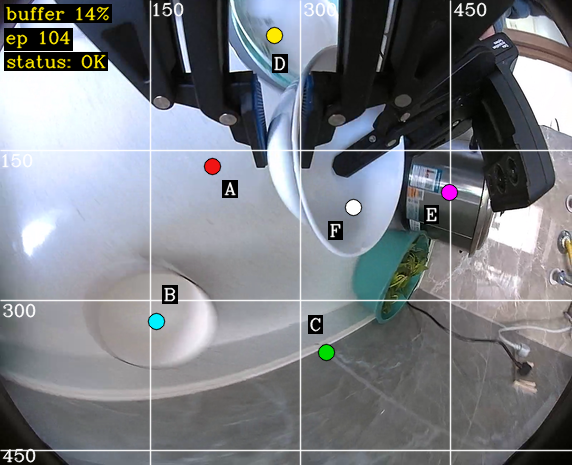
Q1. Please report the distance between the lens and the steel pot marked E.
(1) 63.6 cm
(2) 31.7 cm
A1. 2

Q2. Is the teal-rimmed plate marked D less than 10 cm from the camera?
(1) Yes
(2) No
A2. 2

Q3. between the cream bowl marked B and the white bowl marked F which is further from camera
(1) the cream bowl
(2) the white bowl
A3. 1

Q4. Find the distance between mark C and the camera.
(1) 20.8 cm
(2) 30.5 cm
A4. 2

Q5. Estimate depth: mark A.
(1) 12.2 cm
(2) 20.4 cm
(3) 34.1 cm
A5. 2

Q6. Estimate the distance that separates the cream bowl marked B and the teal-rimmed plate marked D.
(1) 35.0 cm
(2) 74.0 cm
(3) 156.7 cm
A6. 1

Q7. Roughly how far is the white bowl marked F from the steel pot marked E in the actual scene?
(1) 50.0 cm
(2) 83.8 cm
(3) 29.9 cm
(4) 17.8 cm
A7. 3

